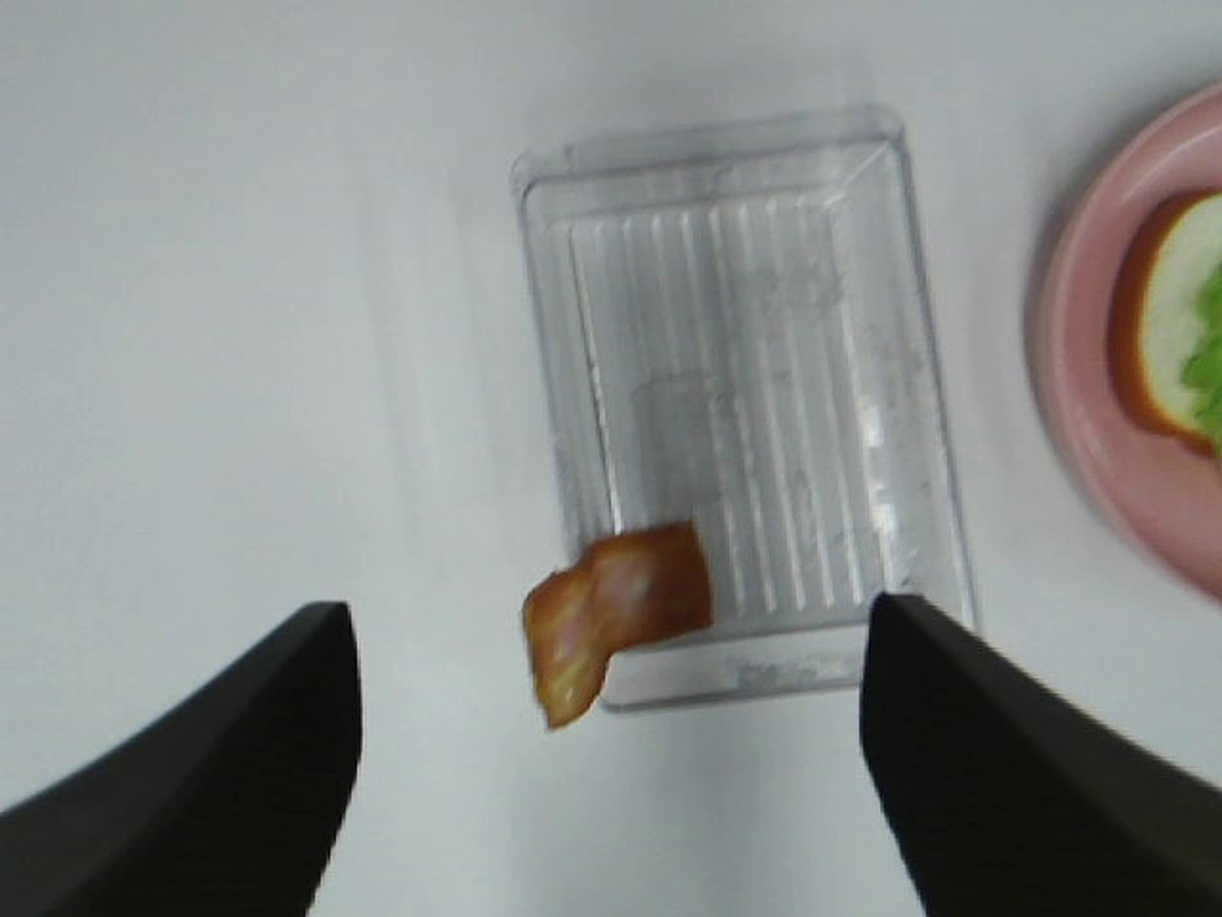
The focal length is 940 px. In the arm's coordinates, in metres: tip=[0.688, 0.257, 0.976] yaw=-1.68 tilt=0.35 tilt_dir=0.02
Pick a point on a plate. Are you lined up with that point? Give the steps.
Plate: at (1152, 486)
Where the gripper would land: (622, 486)
Gap right in the picture ≈ 0.199 m
Gap up in the picture ≈ 0.004 m
Picture right, in the arm's axes = (cos(yaw), sin(yaw)) = (cos(-1.68), sin(-1.68)) = (-0.109, -0.994)
Picture up, in the arm's axes = (-sin(yaw), cos(yaw)) = (0.994, -0.109)
Move = gap right × picture right + gap up × picture up = 0.199 × (-0.109, -0.994) + 0.004 × (0.994, -0.109) = (-0.018, -0.198) m
New position = tip + move = (0.688, 0.257) + (-0.018, -0.198) = (0.670, 0.059) m
Length of the move = √((-0.018)² + (-0.198)²) = 0.199 m
Lined up (within 0.02 m)? 0.199 ≥ 0.02, so no
